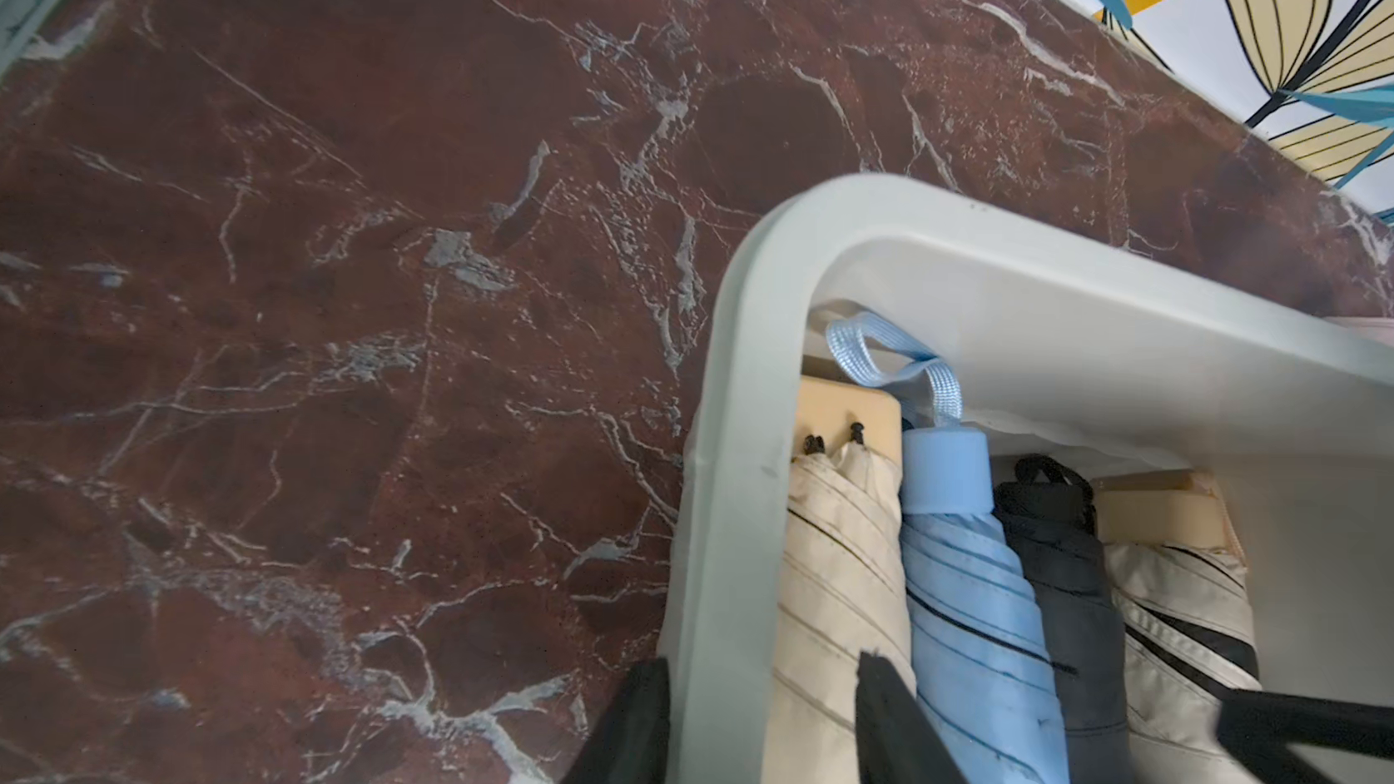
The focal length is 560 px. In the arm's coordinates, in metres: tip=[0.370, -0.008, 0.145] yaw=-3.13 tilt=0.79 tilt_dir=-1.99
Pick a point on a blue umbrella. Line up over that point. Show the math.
Blue umbrella: pixel (981, 662)
Going straight down, the gripper lands at: (629, 587)
Error right in the image ≈ 0.076 m
Error up in the image ≈ -0.011 m
Image right, in the arm's axes = (cos(yaw), sin(yaw)) = (cos(-3.13), sin(-3.13)) = (-1.000, -0.012)
Image up, in the arm's axes = (-sin(yaw), cos(yaw)) = (0.012, -1.000)
Move = error right × image right + error up × image up = 0.076 × (-1.000, -0.012) + (-0.011) × (0.012, -1.000) = (-0.076, 0.010) m
Goal = tip + move = (0.370, -0.008) + (-0.076, 0.010) = (0.294, 0.002) m
Length of the move = √((-0.076)² + 0.010²) = 0.077 m
Already lined up (within 0.02 m)? 0.077 ≥ 0.02, so no
